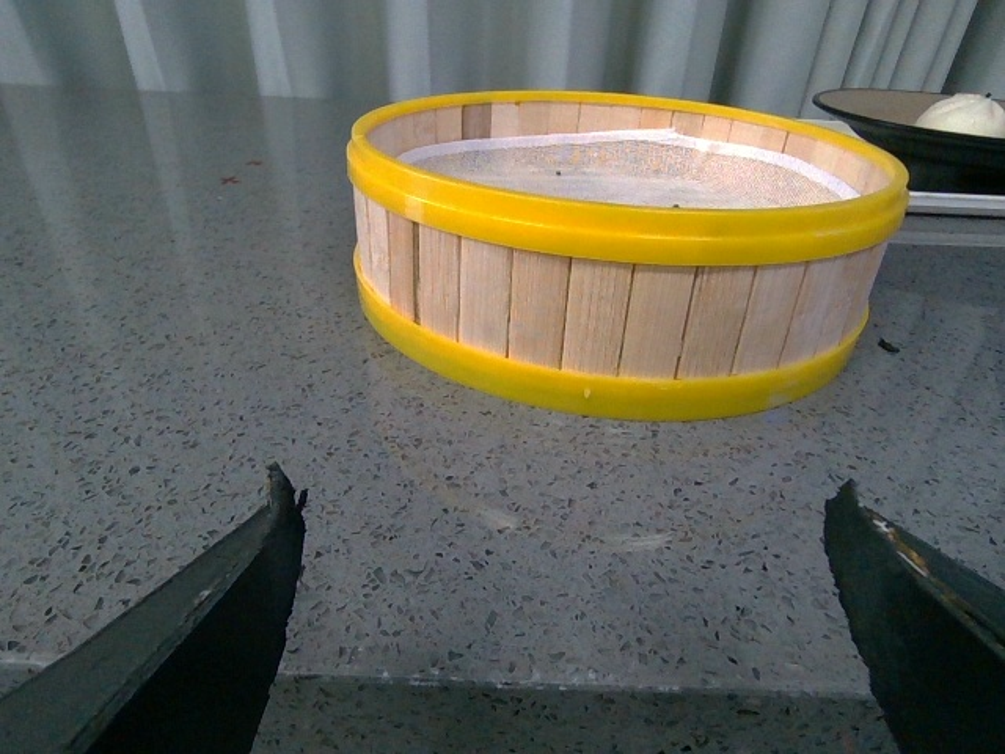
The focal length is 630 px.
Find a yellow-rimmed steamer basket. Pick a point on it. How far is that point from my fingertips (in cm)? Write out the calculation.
Where the fingertips would meet: at (556, 518), depth ≈ 10.2 cm
Yellow-rimmed steamer basket: at (567, 305), depth ≈ 18.2 cm
Forward = object depth − fingertip depth = 18.2 − 10.2 = 8.0 cm
Right of the fingertips ≈ 1.0 cm
Down from the fingertips ≈ -4.5 cm
Total distance = √(forward² + right² + down²) = √(8.0² + 1.0² + (-4.5)²) = 9.2 cm
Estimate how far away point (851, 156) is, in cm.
26.8
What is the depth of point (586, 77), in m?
0.698
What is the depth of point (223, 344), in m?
0.229
